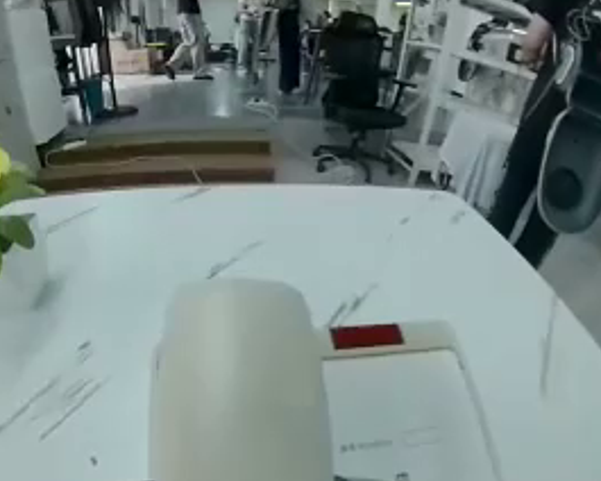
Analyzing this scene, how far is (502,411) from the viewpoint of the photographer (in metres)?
0.222

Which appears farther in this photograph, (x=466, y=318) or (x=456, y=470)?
(x=466, y=318)

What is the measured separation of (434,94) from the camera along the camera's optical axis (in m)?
2.402

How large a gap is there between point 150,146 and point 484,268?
2504 millimetres

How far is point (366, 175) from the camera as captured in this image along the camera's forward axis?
8.764ft

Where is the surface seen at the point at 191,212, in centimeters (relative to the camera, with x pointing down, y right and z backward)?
(-3.8, -13.2, -41.3)

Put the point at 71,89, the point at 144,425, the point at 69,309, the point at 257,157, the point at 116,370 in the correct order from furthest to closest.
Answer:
the point at 71,89 → the point at 257,157 → the point at 69,309 → the point at 116,370 → the point at 144,425

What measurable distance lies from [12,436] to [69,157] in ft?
9.037

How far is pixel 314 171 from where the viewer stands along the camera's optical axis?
8.758ft

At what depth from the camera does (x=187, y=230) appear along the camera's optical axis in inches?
14.81

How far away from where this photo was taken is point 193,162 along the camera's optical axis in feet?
7.718

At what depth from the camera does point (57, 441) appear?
152 mm

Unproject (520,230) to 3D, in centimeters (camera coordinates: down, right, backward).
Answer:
(-8.2, 100.6, -150.6)

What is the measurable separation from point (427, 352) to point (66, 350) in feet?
0.823

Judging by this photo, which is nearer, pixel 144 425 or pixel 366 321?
pixel 144 425

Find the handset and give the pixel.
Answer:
(243, 411)

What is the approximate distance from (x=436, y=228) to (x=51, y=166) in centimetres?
276.5

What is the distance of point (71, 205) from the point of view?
41.0 cm
